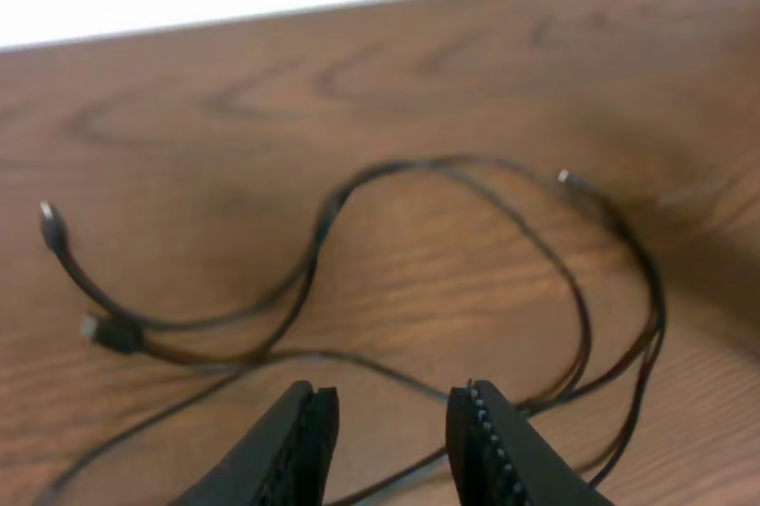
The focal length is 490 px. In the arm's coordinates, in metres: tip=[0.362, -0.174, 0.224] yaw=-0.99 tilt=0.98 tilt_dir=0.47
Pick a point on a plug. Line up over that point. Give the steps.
Plug: at (112, 333)
Going straight down, the gripper lands at: (327, 478)
Gap right in the image: about -0.146 m
Gap up in the image: about 0.083 m
Image right, in the arm's axes = (cos(yaw), sin(yaw)) = (cos(-0.99), sin(-0.99)) = (0.549, -0.836)
Image up, in the arm's axes = (-sin(yaw), cos(yaw)) = (0.836, 0.549)
Move = gap right * image right + gap up * image up = -0.146 * (0.549, -0.836) + 0.083 * (0.836, 0.549) = (-0.011, 0.168) m
Goal = tip + move = (0.362, -0.174) + (-0.011, 0.168) = (0.351, -0.006) m
Length of the move = sqrt((-0.011)^2 + 0.168^2) = 0.168 m
Lined up to begin with (within 0.02 m)? 0.168 >= 0.02, so no
